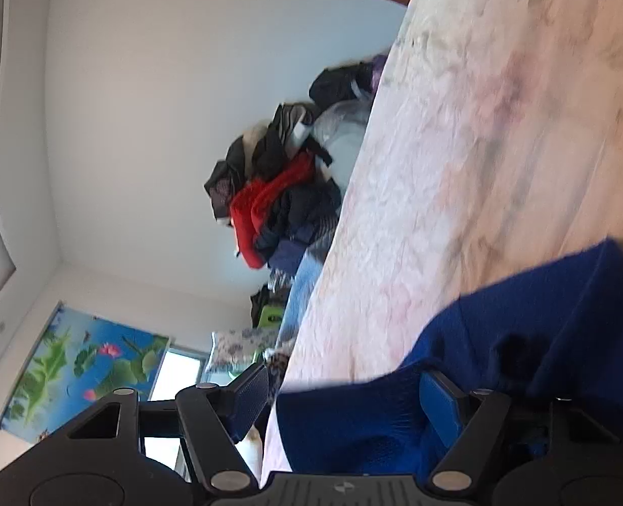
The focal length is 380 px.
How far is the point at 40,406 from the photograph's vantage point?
2101 millimetres

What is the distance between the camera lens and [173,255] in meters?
2.966

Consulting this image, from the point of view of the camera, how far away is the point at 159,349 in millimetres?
2789

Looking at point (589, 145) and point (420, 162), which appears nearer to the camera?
point (589, 145)

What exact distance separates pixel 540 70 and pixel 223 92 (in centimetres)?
233.5

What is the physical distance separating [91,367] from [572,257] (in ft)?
10.167

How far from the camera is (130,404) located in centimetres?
8.0

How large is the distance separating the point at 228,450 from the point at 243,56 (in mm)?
2370

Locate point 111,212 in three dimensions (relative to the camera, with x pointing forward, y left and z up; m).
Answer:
(2.750, 1.623, 0.350)

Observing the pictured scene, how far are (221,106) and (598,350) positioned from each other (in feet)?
8.053

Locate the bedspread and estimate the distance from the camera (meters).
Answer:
[525, 121], 0.160 meters

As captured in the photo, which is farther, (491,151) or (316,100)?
(316,100)

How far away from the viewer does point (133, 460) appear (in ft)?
0.186

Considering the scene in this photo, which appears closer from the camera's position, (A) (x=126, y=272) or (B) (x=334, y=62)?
(B) (x=334, y=62)

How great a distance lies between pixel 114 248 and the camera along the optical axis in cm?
296.3

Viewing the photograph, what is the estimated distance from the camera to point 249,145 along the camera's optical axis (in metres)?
2.156

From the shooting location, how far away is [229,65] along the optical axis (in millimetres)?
2087

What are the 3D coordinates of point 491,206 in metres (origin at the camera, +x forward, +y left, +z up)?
(0.181, -0.093, 0.026)
